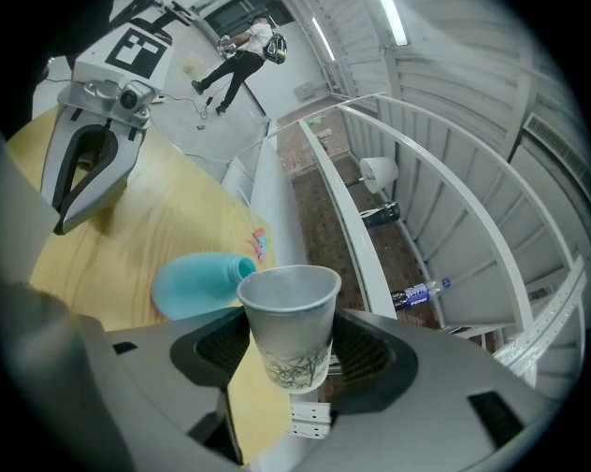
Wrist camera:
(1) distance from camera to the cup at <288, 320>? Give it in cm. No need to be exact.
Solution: ~5 centimeters.
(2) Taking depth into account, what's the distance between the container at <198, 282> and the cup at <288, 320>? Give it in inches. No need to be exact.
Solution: ~4 inches.
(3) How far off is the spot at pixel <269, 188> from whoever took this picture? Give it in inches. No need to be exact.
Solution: ~38 inches.
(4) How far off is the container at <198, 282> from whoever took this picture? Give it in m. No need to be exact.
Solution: ~0.11 meters.
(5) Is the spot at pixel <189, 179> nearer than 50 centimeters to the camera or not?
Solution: Yes.
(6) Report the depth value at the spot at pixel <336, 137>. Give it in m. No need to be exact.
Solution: ~1.96 meters.
